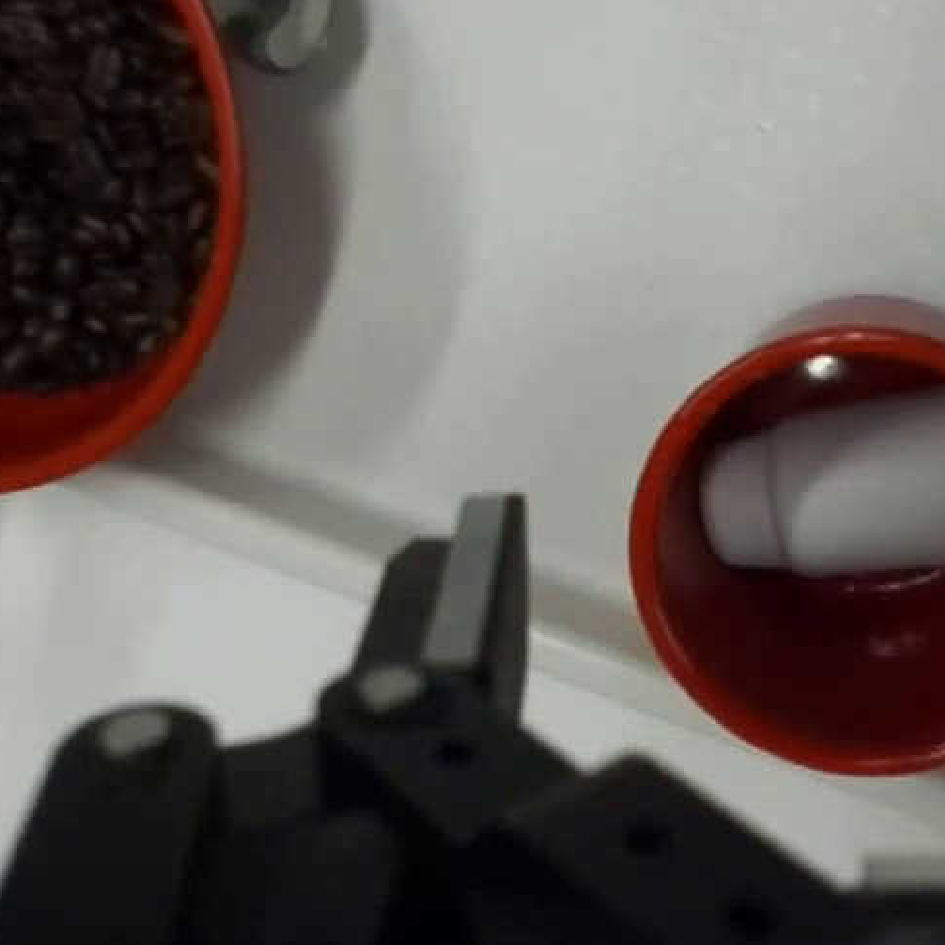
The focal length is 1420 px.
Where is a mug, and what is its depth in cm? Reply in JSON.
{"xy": [891, 676], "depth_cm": 33.2}
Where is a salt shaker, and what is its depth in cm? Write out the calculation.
Pixel: (885, 485)
Opposite edges: (854, 404), (864, 575)
Span in the image = √((864 − 854)² + (575 − 404)²) = 171 px
Physical span ≈ 3.9 cm
Distance from the camera = focal length × physical span / span in the image = 1420 × 3.9 / 171 = 32.4 cm
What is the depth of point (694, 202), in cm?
35.1
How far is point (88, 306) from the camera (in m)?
0.371
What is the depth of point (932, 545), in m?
0.320
